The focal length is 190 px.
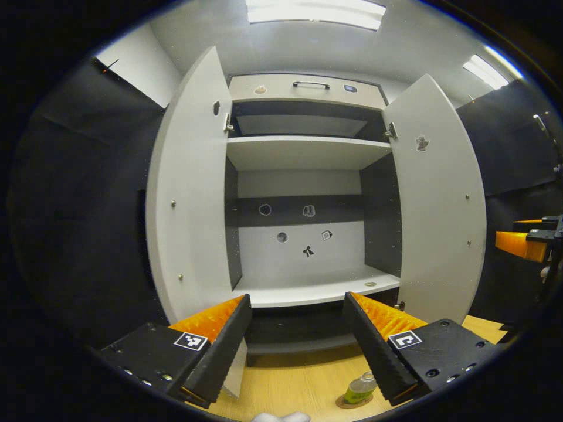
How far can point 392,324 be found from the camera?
7.8cm

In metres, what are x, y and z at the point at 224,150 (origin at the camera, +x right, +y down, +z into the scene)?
(-0.137, -0.160, 0.408)

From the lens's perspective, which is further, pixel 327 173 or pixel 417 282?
pixel 327 173

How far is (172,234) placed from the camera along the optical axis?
18.2 cm

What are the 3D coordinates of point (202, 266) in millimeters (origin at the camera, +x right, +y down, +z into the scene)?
(-122, 95, 256)

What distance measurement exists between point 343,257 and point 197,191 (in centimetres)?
59.2

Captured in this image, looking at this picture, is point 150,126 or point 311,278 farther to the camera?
point 150,126

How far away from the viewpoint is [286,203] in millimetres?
670

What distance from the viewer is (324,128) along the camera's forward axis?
623mm

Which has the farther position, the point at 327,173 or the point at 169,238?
the point at 327,173

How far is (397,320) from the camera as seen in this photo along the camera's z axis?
79 millimetres

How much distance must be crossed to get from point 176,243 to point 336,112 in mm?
582

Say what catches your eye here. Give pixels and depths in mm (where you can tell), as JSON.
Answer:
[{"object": "open grey cabinet", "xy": [304, 152], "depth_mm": 512}, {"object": "cabinet shelves", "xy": [312, 290], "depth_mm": 464}, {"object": "round brown coaster", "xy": [353, 402]}]

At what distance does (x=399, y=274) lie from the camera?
0.430 metres

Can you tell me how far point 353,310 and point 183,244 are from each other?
0.201 meters

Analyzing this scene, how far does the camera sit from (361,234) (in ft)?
2.248

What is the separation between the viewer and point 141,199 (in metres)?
0.752

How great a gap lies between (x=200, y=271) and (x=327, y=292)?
13.25 inches
